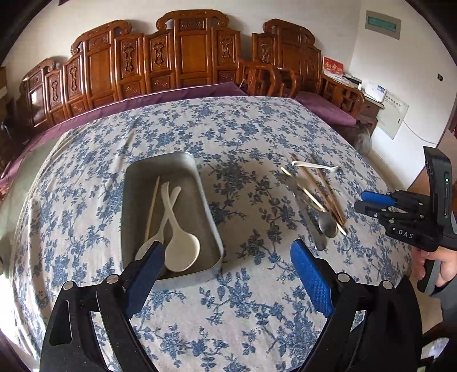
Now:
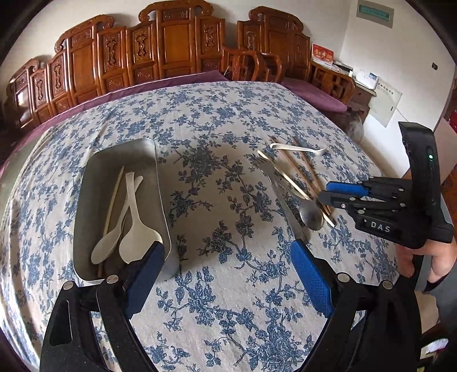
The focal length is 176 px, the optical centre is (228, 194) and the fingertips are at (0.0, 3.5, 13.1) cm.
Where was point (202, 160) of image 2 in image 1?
[233, 174]
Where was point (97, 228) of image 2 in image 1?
[136, 234]
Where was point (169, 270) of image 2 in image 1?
[212, 272]
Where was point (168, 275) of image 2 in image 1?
[211, 276]
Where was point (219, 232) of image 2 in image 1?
[254, 238]
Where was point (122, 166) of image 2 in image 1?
[157, 176]
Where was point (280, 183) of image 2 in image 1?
[301, 197]
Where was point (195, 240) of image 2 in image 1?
[233, 245]
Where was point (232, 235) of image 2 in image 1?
[264, 241]
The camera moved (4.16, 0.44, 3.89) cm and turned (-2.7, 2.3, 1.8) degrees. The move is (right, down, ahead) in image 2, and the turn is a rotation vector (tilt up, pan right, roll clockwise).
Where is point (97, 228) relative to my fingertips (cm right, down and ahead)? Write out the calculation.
Same point in image 1: (136, 234)
Lens distortion: too large to triangulate
Depth by eye ≈ 20.3 cm
Right of the camera ≈ -19.2 cm
Down from the camera ≈ 4.9 cm
From the fingertips = (right, down, depth) − fingertips = (-19.2, 4.9, 20.3) − (0.0, 3.5, 13.1) = (-19.2, 1.4, 7.2) cm
Between the fingers? no
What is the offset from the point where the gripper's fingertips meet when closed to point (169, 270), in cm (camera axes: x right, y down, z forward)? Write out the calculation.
Same point in image 1: (212, 272)
Lens distortion: too large to triangulate
Depth by eye ≈ 16.6 cm
Right of the camera ≈ -6.2 cm
Down from the camera ≈ 8.0 cm
From the fingertips = (right, down, depth) − fingertips = (-6.2, 8.0, 16.6) − (0.0, 3.5, 13.1) = (-6.2, 4.5, 3.5) cm
Between the fingers? no
